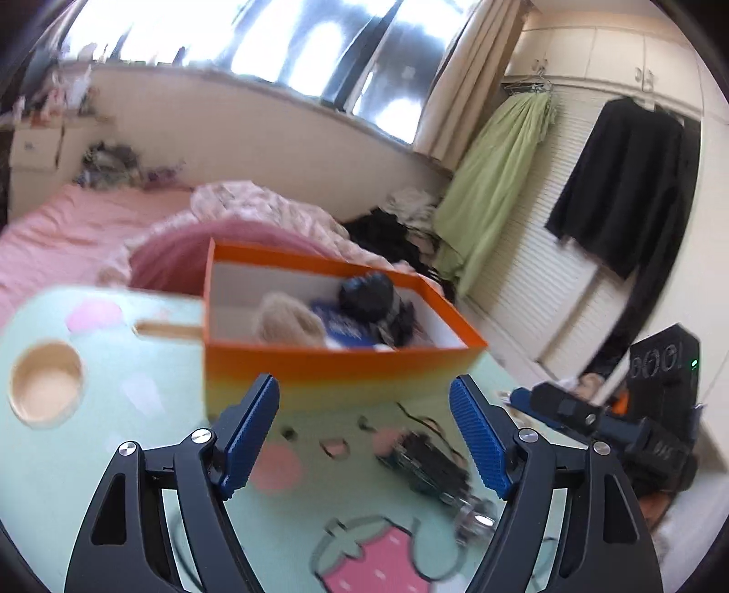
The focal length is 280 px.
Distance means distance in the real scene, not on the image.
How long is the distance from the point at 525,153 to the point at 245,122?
122.7cm

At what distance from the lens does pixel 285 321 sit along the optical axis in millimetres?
167

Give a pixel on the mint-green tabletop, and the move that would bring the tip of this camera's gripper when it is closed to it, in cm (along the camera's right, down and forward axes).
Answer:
(136,410), offset (-13.6, 2.8, -1.1)

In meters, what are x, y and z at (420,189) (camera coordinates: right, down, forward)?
(0.315, -0.644, 1.433)

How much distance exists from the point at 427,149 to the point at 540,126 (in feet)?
1.90

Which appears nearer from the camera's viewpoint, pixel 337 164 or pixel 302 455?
pixel 302 455

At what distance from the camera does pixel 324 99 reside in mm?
1118

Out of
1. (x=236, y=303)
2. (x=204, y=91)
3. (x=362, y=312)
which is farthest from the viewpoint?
(x=204, y=91)

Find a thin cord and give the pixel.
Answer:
(423,422)

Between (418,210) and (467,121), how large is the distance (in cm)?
56.4

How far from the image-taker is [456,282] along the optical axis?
1.23 metres

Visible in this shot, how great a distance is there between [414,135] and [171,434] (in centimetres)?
151.5

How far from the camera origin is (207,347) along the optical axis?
0.12m

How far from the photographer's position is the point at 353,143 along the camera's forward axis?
1.20 metres

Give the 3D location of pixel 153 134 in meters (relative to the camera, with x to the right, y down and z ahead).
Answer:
(-0.954, -0.782, 0.828)

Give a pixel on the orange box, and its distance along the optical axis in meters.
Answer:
(337, 365), 0.166 meters

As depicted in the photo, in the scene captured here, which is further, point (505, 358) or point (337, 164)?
point (337, 164)

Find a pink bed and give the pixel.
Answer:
(82,227)

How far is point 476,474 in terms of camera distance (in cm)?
19.5

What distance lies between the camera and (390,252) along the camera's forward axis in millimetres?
1163

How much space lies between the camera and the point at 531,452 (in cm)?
6.0
